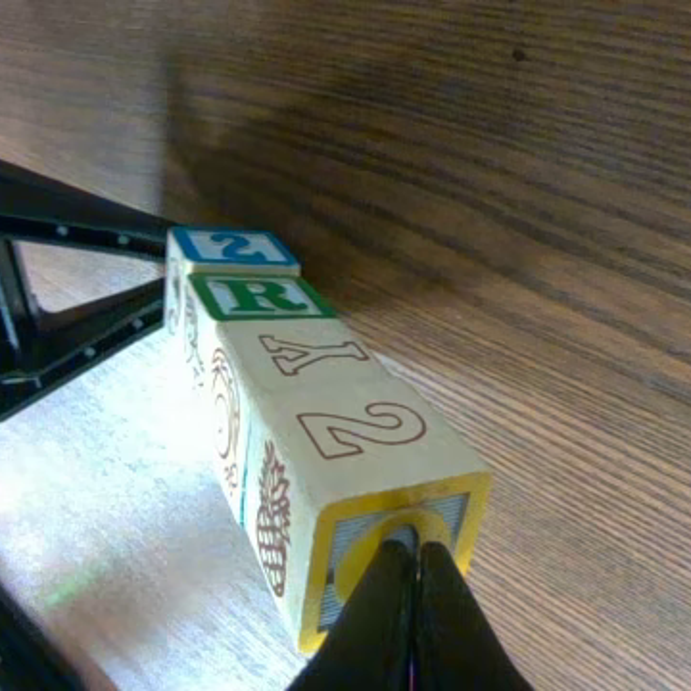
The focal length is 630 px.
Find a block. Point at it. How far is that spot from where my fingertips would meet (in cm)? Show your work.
Where the fingertips would meet: pixel (405, 572), depth ≈ 9.5 cm
Block: pixel (363, 469), depth ≈ 9.2 cm
Ahead = object depth − fingertip depth = 9.2 − 9.5 = -0.3 cm
Right of the fingertips ≈ -0.6 cm
Down from the fingertips ≈ -1.6 cm
Distance = √(ahead² + right² + down²) = √((-0.3)² + (-0.6)² + (-1.6)²) = 1.7 cm
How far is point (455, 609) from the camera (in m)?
0.070
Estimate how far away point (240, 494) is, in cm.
11.6
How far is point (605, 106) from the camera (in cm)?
12.6
